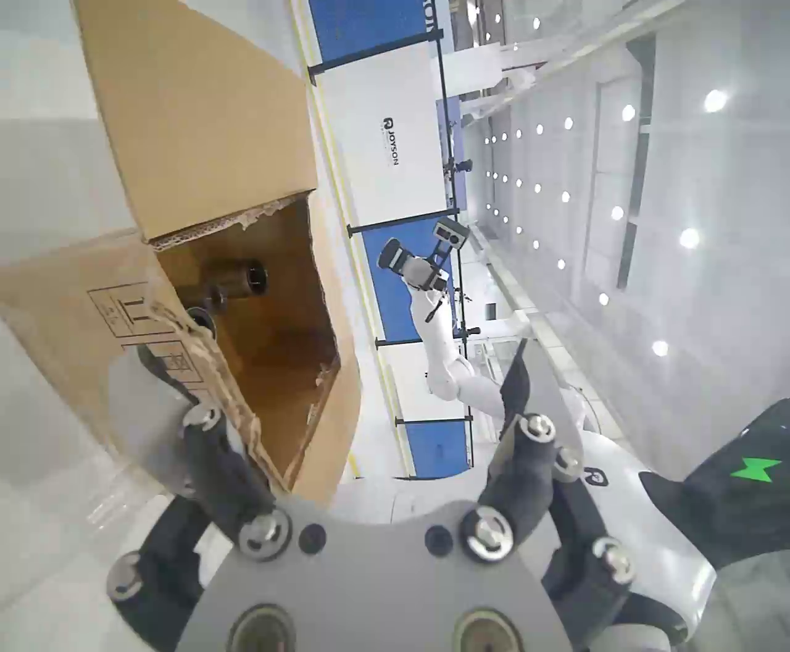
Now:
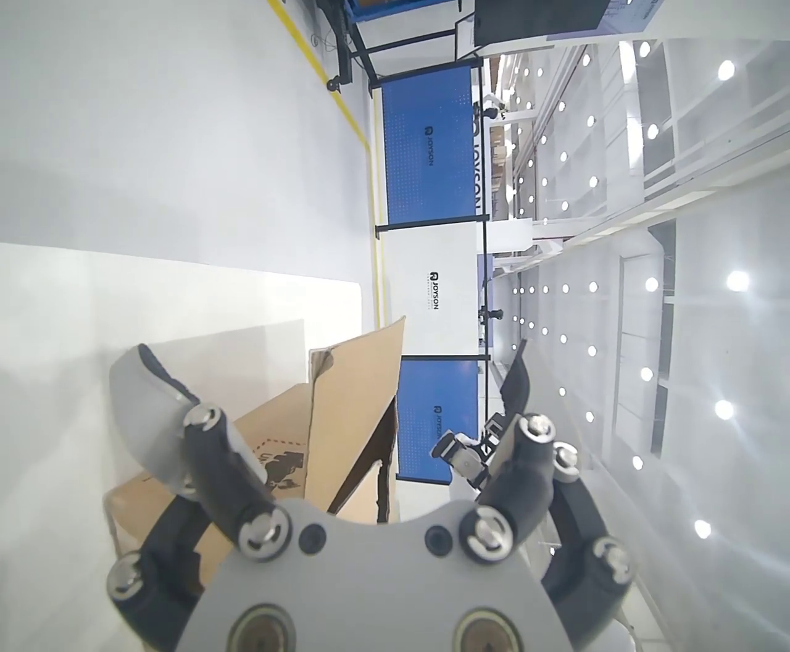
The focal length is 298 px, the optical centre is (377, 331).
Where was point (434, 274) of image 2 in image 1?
[388, 120]
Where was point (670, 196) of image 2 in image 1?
[649, 1]
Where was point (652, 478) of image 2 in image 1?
[617, 311]
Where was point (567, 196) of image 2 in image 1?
[538, 11]
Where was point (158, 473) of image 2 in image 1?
on the gripper
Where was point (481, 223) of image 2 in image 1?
[436, 46]
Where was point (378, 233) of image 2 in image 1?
[312, 77]
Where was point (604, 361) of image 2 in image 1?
[577, 205]
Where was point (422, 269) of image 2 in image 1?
[373, 115]
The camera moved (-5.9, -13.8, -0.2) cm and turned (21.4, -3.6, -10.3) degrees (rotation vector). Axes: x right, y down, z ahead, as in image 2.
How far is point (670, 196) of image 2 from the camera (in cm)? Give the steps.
Same point in image 1: (649, 1)
Lens distortion: too large to triangulate
Estimated depth ≈ 387.1 cm
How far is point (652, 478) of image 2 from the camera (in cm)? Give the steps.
Same point in image 1: (617, 311)
Lens distortion: too large to triangulate
Estimated depth ≈ 466.7 cm
